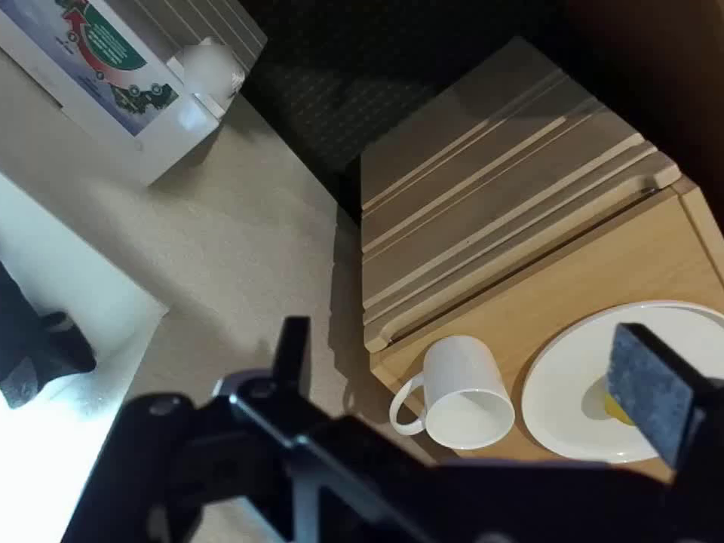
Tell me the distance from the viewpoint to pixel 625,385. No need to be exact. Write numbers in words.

fifteen centimetres

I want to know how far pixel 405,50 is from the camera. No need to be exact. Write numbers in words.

one hundred fourteen centimetres

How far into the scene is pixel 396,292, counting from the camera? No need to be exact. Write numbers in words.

seventy-two centimetres

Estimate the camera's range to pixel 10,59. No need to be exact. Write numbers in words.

sixty-five centimetres

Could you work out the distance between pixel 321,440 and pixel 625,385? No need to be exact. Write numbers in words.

ten centimetres

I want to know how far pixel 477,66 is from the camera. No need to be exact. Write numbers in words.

one hundred eight centimetres

